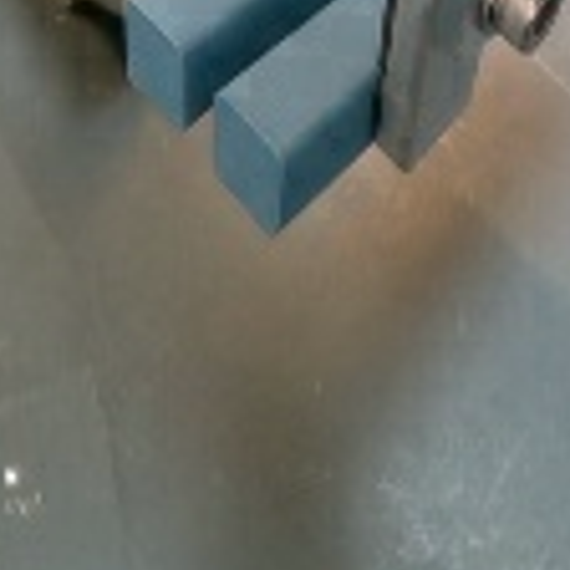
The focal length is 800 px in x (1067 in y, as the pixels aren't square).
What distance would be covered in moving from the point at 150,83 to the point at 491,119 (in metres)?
0.150

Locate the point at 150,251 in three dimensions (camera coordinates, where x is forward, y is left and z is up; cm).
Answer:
(23.7, 4.0, 0.8)

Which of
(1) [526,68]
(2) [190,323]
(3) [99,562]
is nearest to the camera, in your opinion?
(3) [99,562]

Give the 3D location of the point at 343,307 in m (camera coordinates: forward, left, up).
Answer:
(0.230, -0.017, -0.005)

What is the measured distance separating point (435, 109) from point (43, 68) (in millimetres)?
175

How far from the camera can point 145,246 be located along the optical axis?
0.779ft

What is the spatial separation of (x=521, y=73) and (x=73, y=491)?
0.173 m

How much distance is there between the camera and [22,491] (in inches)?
8.17

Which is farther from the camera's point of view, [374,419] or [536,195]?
[536,195]

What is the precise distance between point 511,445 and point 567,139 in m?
0.084

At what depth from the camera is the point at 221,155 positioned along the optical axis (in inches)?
5.33

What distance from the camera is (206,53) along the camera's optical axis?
0.442 ft

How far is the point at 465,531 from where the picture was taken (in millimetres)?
204

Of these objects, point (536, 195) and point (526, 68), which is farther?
point (526, 68)

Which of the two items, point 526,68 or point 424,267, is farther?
point 526,68

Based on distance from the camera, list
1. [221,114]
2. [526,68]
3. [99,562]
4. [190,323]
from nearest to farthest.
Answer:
[221,114] < [99,562] < [190,323] < [526,68]

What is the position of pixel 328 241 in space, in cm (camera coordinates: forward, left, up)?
(23.9, -1.3, 1.0)

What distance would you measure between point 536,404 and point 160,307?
0.347 ft

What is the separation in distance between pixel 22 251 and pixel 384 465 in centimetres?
11.5

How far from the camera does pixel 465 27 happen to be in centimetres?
12.2

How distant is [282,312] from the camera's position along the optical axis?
0.229 m

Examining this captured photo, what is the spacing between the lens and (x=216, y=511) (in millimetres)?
206

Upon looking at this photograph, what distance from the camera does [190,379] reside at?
220mm
